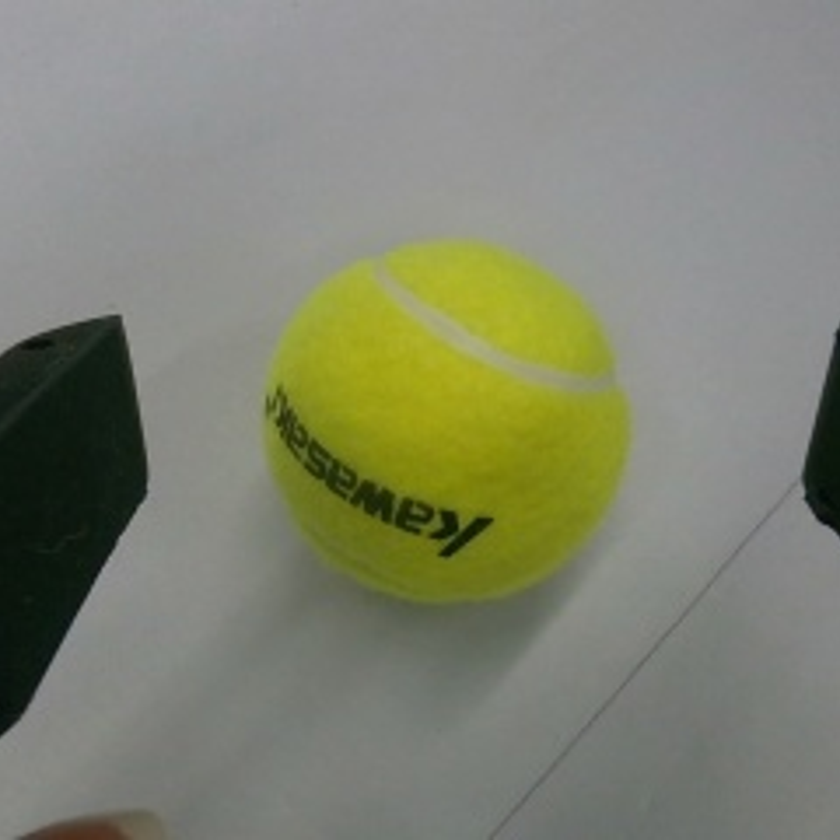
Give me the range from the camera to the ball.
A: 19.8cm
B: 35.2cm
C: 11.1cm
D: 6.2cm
C: 11.1cm
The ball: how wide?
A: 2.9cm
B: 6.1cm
B: 6.1cm
